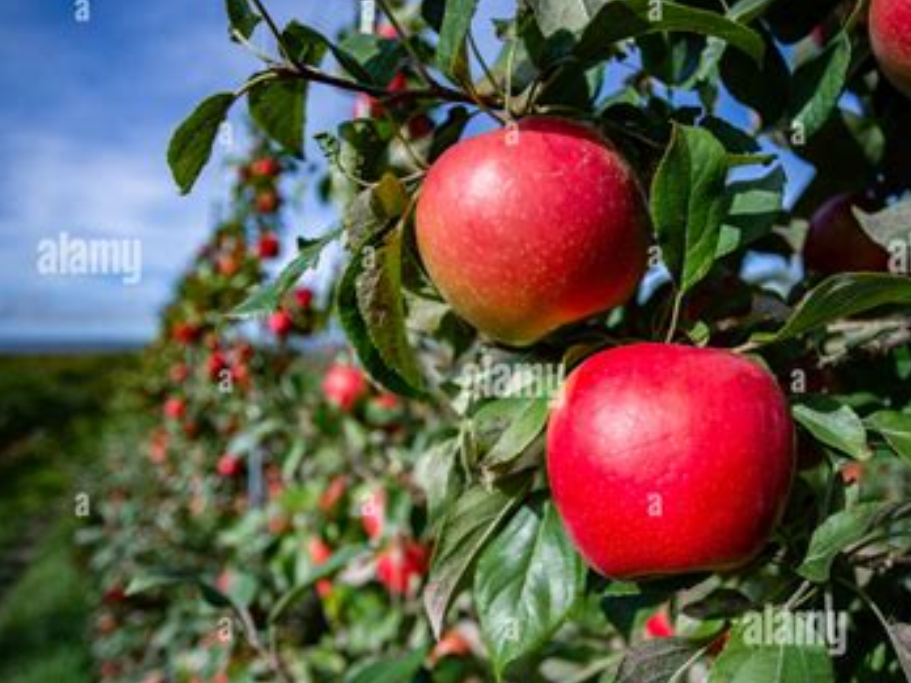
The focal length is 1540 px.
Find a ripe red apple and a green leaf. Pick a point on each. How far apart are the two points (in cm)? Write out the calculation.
Ripe red apple: pixel (668, 459), depth ≈ 48.9 cm
Green leaf: pixel (862, 299), depth ≈ 49.2 cm
Offset across the image ≈ 8.1 cm
Depth offset = 49.2 - 48.9 = 0.3 cm
Total distance = sqrt(offset across the image^2 + depth offset^2) = sqrt(8.1^2 + 0.3^2) = 8.1 cm
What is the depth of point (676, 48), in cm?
61.3
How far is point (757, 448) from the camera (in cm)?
49.0
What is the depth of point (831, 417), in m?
0.517
